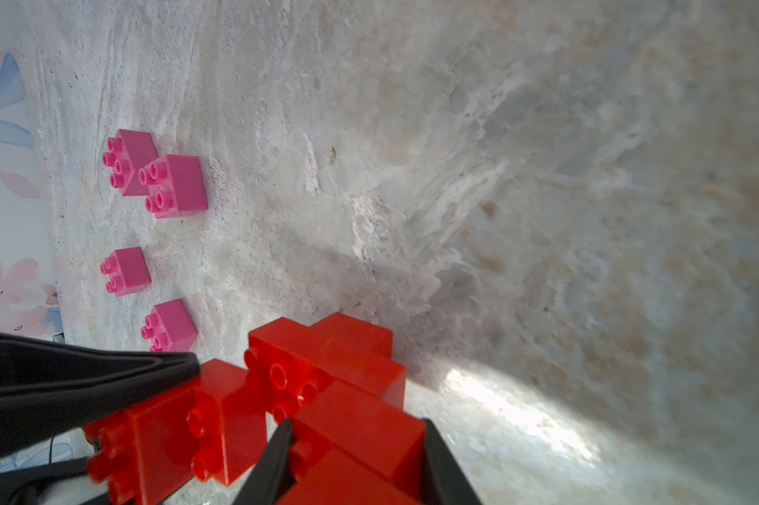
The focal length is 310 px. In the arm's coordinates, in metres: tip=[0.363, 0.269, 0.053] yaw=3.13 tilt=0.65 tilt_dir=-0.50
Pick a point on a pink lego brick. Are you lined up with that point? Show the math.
Pink lego brick: pixel (125, 268)
Where the gripper would land if it went straight down: (420, 376)
Gap right in the picture ≈ -0.256 m
Gap up in the picture ≈ 0.016 m
Picture right, in the arm's axes = (cos(yaw), sin(yaw)) = (cos(3.13), sin(3.13)) = (-1.000, 0.012)
Picture up, in the arm's axes = (-sin(yaw), cos(yaw)) = (-0.012, -1.000)
Move = gap right × picture right + gap up × picture up = -0.256 × (-1.000, 0.012) + 0.016 × (-0.012, -1.000) = (0.256, -0.019) m
New position = tip + move = (0.363, 0.269) + (0.256, -0.019) = (0.619, 0.250) m
Length of the move = √(0.256² + (-0.019)²) = 0.257 m
Lined up (within 0.02 m)? 0.257 ≥ 0.02, so no
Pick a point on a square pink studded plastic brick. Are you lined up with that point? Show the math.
Square pink studded plastic brick: pixel (171, 176)
Where the gripper would land if it went straight down: (420, 376)
Gap right in the picture ≈ -0.150 m
Gap up in the picture ≈ 0.080 m
Picture right, in the arm's axes = (cos(yaw), sin(yaw)) = (cos(3.13), sin(3.13)) = (-1.000, 0.012)
Picture up, in the arm's axes = (-sin(yaw), cos(yaw)) = (-0.012, -1.000)
Move = gap right × picture right + gap up × picture up = -0.150 × (-1.000, 0.012) + 0.080 × (-0.012, -1.000) = (0.149, -0.082) m
New position = tip + move = (0.363, 0.269) + (0.149, -0.082) = (0.512, 0.187) m
Length of the move = √(0.149² + (-0.082)²) = 0.170 m
Lined up (within 0.02 m)? 0.170 ≥ 0.02, so no
